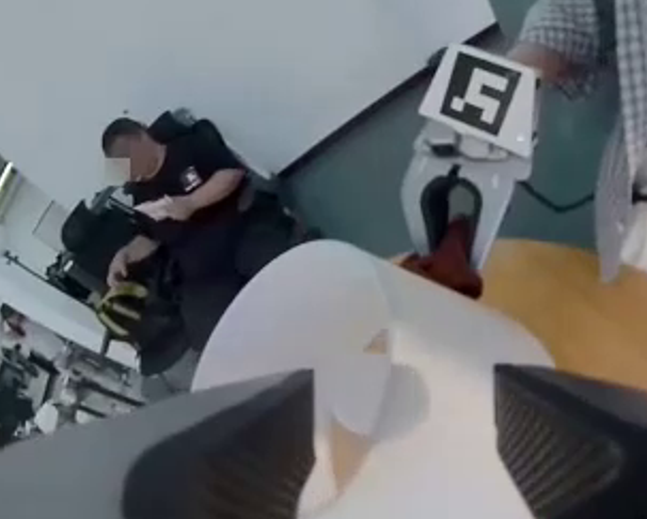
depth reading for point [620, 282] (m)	0.32
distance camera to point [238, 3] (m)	1.60
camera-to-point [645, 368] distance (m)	0.26
